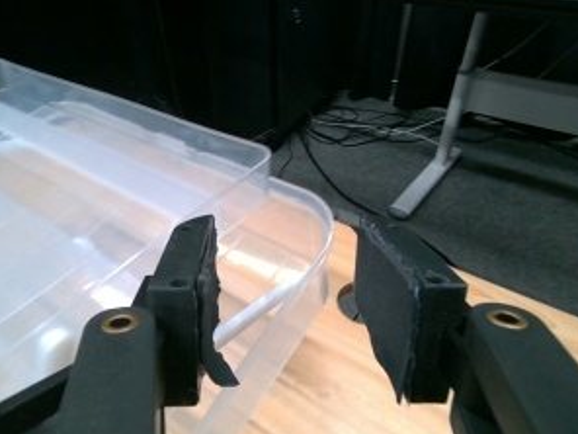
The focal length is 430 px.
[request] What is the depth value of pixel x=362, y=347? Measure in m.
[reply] about 0.352 m
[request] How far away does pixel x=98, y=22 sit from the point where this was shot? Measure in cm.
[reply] about 122.7 cm
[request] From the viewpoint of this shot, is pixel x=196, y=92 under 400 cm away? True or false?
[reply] true
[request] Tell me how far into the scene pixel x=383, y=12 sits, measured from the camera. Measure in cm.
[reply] about 186.2 cm
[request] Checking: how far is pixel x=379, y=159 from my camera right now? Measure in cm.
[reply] about 176.0 cm
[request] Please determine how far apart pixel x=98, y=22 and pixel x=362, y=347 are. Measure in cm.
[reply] about 128.1 cm
